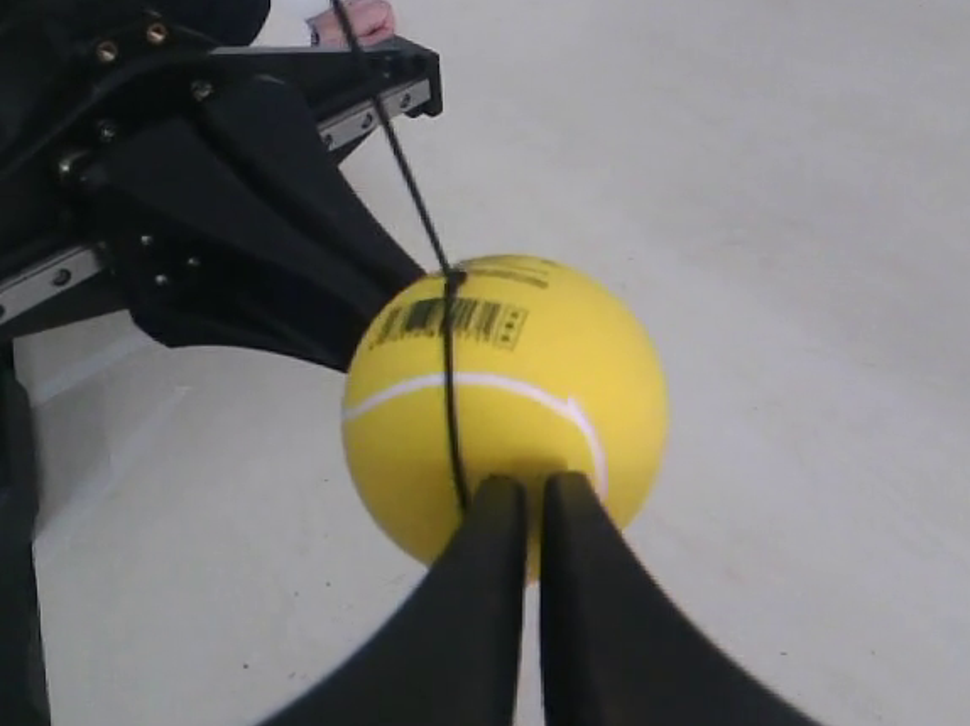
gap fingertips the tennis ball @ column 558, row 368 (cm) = 2.4
